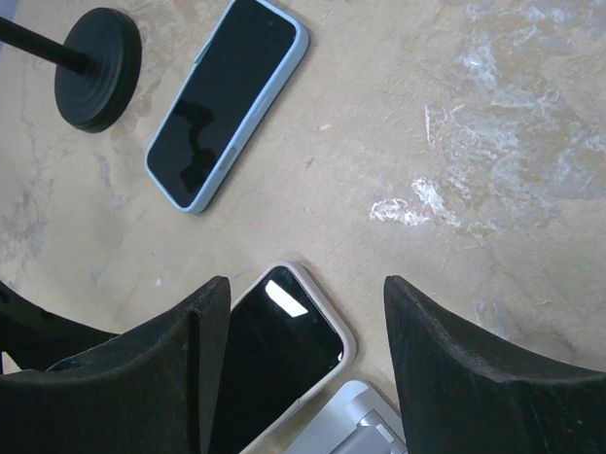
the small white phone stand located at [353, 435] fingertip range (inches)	4.6
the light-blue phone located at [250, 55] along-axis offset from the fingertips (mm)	189
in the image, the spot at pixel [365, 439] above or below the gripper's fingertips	below
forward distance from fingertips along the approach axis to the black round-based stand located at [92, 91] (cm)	24.9
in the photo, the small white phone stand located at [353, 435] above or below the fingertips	below
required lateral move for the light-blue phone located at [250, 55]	left
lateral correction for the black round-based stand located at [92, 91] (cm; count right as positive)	-19.0
